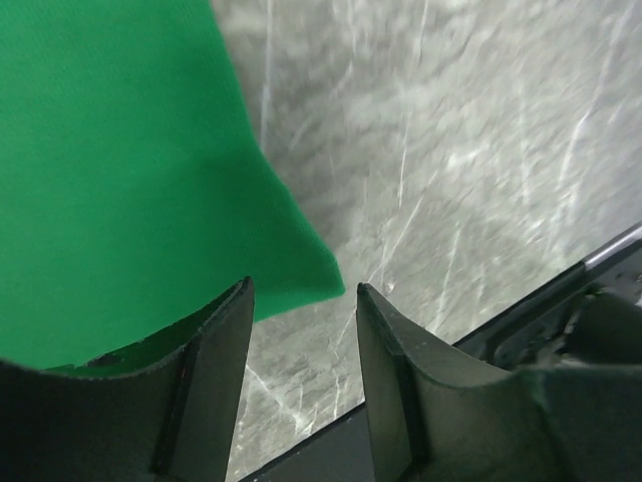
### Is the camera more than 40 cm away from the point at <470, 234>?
Nope

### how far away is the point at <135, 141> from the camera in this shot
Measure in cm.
The distance from the camera to the point at <135, 141> is 14.1 cm.

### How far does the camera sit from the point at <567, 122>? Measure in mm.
Measured from the camera, the point at <567, 122> is 252 mm away.

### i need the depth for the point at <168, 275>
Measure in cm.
The point at <168, 275> sits 16.3 cm from the camera.

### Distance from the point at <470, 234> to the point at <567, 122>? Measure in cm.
Taking depth into account, the point at <567, 122> and the point at <470, 234> are 9.9 cm apart.

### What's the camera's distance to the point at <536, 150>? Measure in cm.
The depth of the point at <536, 150> is 24.7 cm.

